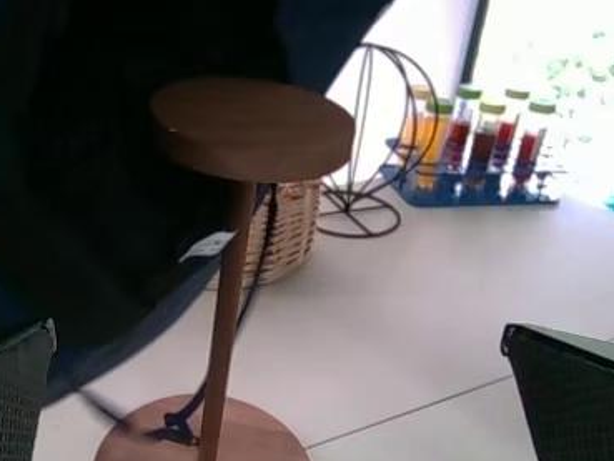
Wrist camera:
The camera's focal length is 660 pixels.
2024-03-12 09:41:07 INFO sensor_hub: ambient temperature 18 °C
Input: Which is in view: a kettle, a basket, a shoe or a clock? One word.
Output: Basket
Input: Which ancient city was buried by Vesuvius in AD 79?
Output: Pompeii was buried by the eruption of Vesuvius in AD 79.
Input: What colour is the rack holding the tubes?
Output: Blue
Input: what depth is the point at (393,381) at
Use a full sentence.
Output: The camera sees the point at (393,381) at a depth of 0.518 metres.
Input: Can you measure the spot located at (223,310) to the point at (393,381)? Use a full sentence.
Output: The vector from the spot located at (223,310) to the point at (393,381) has a length of 0.229 metres.
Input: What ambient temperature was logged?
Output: 18 °C
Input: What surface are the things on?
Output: A smooth white surface
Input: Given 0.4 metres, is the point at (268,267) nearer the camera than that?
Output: no
